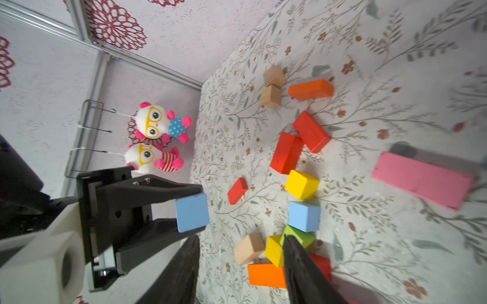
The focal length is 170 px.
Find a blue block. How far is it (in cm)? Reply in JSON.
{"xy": [191, 213], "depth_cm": 15.7}
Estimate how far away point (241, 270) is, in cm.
34.6
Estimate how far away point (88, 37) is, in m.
0.57
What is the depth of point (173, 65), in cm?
70.6
